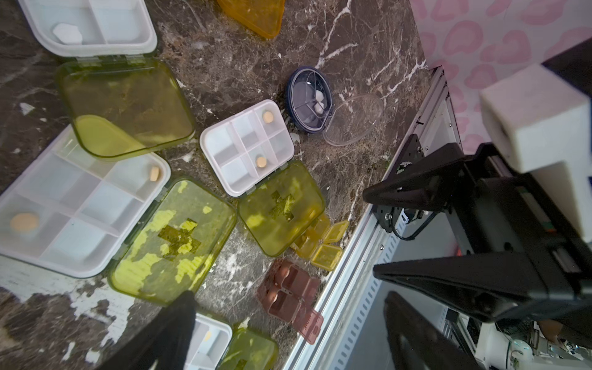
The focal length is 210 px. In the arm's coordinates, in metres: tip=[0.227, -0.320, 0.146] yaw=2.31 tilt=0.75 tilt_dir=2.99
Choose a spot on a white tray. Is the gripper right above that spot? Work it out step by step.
White tray: pixel (241, 137)
Going straight down, the gripper lands at: (208, 236)
Gap right in the picture ~ 0.026 m
Gap up in the picture ~ 0.090 m
Picture right, in the arm's axes = (cos(yaw), sin(yaw)) = (cos(2.31), sin(2.31)) = (-0.674, 0.739)
Picture up, in the arm's axes = (-sin(yaw), cos(yaw)) = (-0.739, -0.674)
Move = gap right * picture right + gap up * picture up = 0.026 * (-0.674, 0.739) + 0.090 * (-0.739, -0.674) = (-0.084, -0.041) m
New position = tip + move = (0.227, -0.320) + (-0.084, -0.041) = (0.143, -0.361) m
Length of the move = sqrt((-0.084)**2 + (-0.041)**2) = 0.093 m
Lined up (within 0.02 m)? 0.093 >= 0.02, so no
